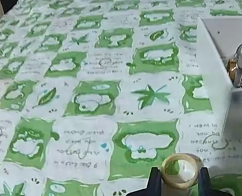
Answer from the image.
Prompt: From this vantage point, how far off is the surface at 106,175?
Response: It's roughly 13.6 cm from the lens.

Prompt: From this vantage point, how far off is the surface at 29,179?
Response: It's roughly 14.5 cm from the lens.

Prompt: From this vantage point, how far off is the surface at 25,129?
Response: It's roughly 18.1 cm from the lens.

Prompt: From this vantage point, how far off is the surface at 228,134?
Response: It's roughly 13.2 cm from the lens.

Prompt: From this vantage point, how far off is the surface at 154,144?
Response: It's roughly 14.4 cm from the lens.

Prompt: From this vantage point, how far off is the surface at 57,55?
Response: It's roughly 25.4 cm from the lens.

